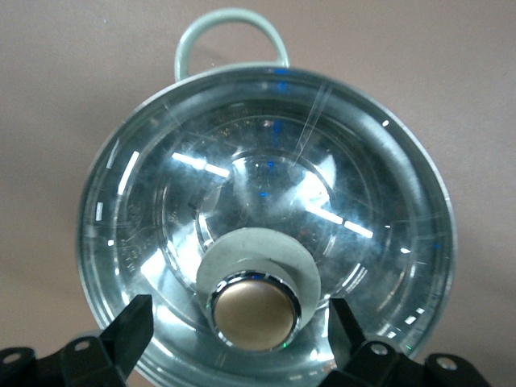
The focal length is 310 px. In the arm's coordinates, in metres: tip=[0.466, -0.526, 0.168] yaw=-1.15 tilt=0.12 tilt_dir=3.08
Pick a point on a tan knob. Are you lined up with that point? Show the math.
Tan knob: at (252, 310)
Spot straight below the gripper: (240, 315)
Error right in the picture ~ 0.008 m
Error up in the picture ~ 0.016 m
Picture right, in the arm's axes = (cos(yaw), sin(yaw)) = (cos(-1.15), sin(-1.15)) = (0.408, -0.913)
Picture up, in the arm's axes = (-sin(yaw), cos(yaw)) = (0.913, 0.408)
Move = error right * picture right + error up * picture up = 0.008 * (0.408, -0.913) + 0.016 * (0.913, 0.408) = (0.018, -0.001) m
Target = tip + move = (0.466, -0.526) + (0.018, -0.001) = (0.484, -0.527) m
Length of the move = sqrt(0.018**2 + (-0.001)**2) = 0.018 m
Lined up (within 0.02 m)? 0.018 < 0.02, so yes
